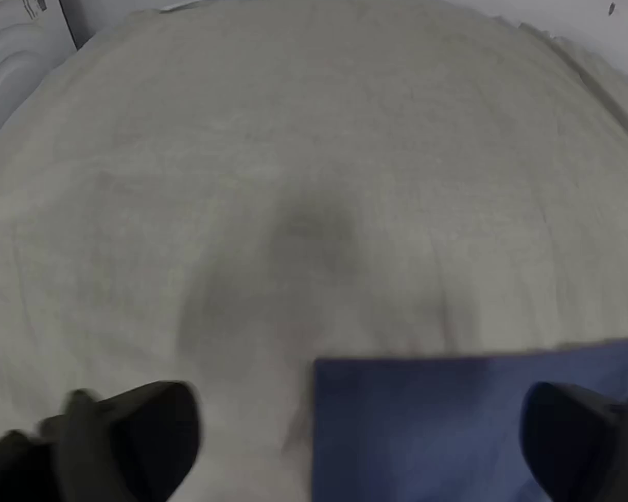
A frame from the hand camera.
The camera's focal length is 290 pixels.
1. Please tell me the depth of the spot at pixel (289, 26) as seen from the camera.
Somewhere near 38.0 cm.
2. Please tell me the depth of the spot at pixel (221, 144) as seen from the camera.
Somewhere near 22.8 cm.
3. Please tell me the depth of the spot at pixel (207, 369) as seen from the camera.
Somewhere near 14.2 cm.
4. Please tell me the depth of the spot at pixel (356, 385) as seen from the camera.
Somewhere near 13.3 cm.
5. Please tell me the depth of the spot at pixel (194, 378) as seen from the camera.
Somewhere near 14.0 cm.
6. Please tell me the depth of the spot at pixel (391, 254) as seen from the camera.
Somewhere near 16.8 cm.
